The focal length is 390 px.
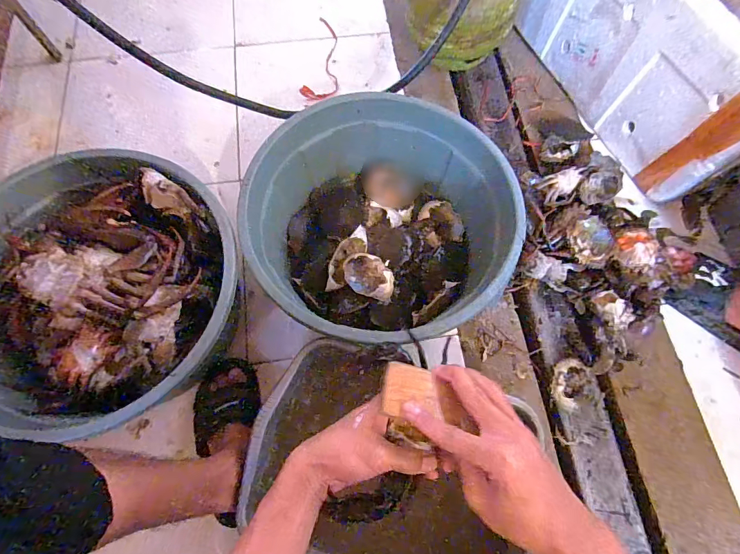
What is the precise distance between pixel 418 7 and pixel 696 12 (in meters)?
0.49

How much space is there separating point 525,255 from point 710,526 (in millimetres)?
525

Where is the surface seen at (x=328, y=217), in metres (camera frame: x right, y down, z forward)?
(-0.077, -0.112, 0.729)

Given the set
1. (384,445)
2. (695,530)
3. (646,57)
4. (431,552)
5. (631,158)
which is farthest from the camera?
(631,158)

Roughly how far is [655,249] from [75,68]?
126.4cm

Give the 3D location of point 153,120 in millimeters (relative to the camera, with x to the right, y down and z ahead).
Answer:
(-488, -352, 873)

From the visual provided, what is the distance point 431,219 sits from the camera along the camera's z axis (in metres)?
0.75

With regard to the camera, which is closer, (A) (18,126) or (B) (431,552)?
(B) (431,552)

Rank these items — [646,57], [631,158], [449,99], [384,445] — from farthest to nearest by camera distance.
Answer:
[449,99]
[631,158]
[646,57]
[384,445]

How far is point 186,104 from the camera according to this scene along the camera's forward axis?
2.883 ft

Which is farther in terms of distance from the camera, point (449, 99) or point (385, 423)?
point (449, 99)

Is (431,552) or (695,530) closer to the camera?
(431,552)

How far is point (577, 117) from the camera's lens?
874 mm

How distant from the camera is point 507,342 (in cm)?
72.6

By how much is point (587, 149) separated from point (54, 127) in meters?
1.15

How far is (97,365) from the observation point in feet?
1.78

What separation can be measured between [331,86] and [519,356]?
722 mm

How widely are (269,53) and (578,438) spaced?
1.05 metres

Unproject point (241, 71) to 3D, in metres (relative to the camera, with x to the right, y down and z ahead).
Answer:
(-0.302, -0.485, 0.913)

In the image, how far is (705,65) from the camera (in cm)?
62.9

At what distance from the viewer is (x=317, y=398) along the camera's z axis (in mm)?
587

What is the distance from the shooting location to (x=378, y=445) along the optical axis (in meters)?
0.34

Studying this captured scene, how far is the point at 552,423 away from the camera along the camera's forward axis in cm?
68.6
